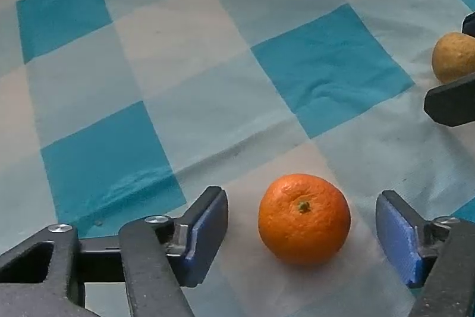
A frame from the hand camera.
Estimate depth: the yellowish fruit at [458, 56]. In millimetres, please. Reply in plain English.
Relative to the camera, the yellowish fruit at [458, 56] sits at a depth of 176 mm.
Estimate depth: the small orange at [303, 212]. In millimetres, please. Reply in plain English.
Relative to the camera, the small orange at [303, 212] sits at a depth of 138 mm.
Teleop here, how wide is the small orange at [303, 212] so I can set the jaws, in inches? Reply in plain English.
The width across the small orange at [303, 212] works out to 1.2 in.
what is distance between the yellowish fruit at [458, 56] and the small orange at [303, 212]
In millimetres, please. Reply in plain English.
The real-world distance between the yellowish fruit at [458, 56] and the small orange at [303, 212] is approximately 91 mm.
